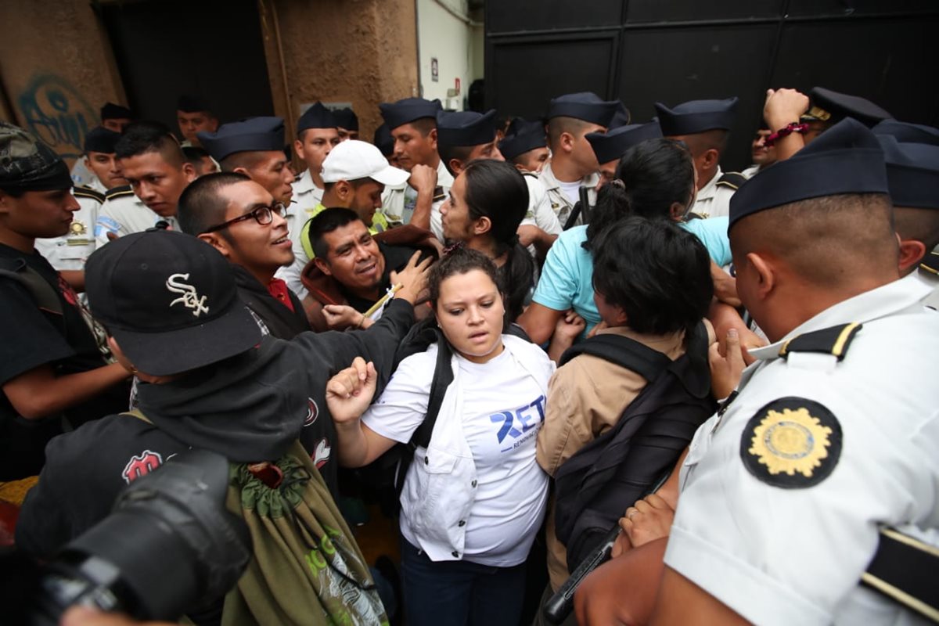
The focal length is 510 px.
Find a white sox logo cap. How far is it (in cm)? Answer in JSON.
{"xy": [168, 302], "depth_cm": 65.3}
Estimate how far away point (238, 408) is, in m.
0.666
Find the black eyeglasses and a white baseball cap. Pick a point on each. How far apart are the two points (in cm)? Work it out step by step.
Black eyeglasses: at (253, 213), depth: about 112.0 cm
White baseball cap: at (361, 164), depth: about 157.5 cm
Offset across the image: about 27.4 cm
Depth offset = 157.5 - 112.0 = 45.5 cm
Distance = sqrt(offset across the image^2 + depth offset^2) = sqrt(27.4^2 + 45.5^2) = 53.1 cm
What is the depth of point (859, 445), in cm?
48.1
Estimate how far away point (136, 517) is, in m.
0.402
